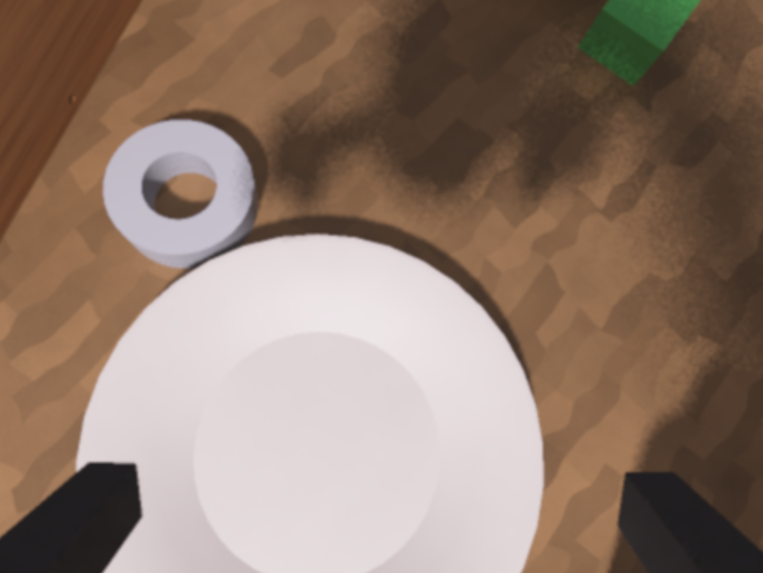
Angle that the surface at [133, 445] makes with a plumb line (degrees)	67
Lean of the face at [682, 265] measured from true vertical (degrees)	90
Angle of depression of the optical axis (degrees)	73
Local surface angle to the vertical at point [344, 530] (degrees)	90
